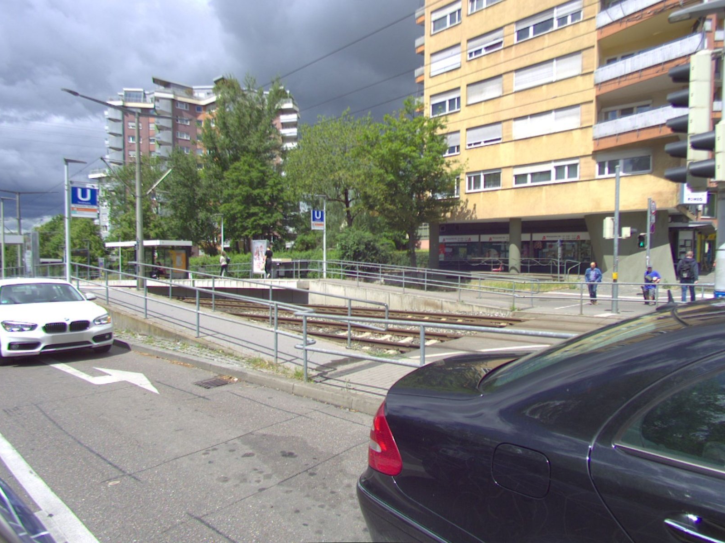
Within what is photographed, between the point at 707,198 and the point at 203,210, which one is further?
the point at 203,210

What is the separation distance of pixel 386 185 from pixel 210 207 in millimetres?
46313

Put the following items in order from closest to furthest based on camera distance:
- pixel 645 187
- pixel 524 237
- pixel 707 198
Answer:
pixel 707 198 < pixel 645 187 < pixel 524 237

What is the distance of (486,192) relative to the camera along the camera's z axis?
2827 centimetres

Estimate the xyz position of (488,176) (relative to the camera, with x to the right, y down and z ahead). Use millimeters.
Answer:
(8913, -6553, 31947)

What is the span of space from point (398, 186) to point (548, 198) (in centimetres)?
882

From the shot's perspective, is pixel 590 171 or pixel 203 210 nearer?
pixel 590 171

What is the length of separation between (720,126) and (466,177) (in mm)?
25736

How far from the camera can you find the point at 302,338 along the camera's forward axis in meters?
8.88

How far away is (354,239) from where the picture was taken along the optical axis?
33.4 metres

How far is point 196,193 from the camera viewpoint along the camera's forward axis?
53628mm

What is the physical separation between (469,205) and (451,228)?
17.0 ft

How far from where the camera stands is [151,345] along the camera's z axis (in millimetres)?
8655

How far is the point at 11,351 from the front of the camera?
23.6ft

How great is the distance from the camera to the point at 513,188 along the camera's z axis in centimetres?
2697

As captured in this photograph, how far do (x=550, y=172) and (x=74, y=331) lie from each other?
2484 centimetres

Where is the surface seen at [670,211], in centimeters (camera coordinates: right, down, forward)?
(1593, -304, 2337)

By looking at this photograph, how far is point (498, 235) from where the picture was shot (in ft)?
104

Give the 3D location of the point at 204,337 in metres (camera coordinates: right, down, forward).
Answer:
(-2.97, 1.20, 8.50)

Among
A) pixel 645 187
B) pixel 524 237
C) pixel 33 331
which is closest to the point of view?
pixel 33 331

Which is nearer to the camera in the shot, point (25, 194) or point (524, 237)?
point (524, 237)

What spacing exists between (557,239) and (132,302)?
2530 cm

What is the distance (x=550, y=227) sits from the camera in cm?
2954
